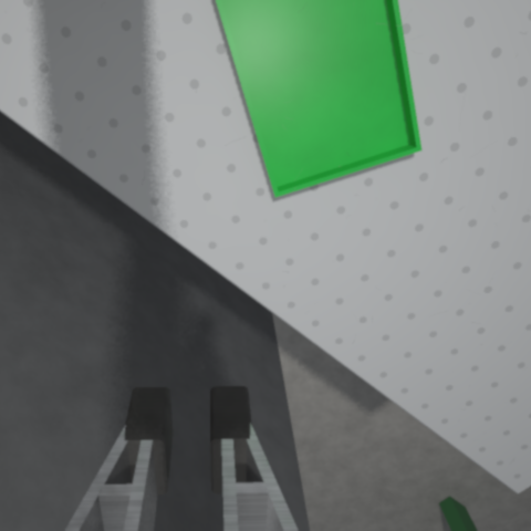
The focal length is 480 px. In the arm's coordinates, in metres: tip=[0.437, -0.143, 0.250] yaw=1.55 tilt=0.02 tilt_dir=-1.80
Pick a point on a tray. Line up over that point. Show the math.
Tray: pixel (323, 85)
Where the gripper would land: (214, 145)
Offset right in the picture: about 0.084 m
Offset up in the picture: about 0.046 m
Picture right, in the arm's axes = (cos(yaw), sin(yaw)) = (cos(1.55), sin(1.55)) = (0.021, 1.000)
Picture up, in the arm's axes = (-sin(yaw), cos(yaw)) = (-1.000, 0.021)
Move = offset right * picture right + offset up * picture up = 0.084 * (0.021, 1.000) + 0.046 * (-1.000, 0.021) = (-0.044, 0.085) m
Target = tip + move = (0.437, -0.143) + (-0.044, 0.085) = (0.393, -0.058) m
Length of the move = sqrt((-0.044)^2 + 0.085^2) = 0.096 m
Lined up before moving (within 0.02 m)? 0.096 >= 0.02, so no
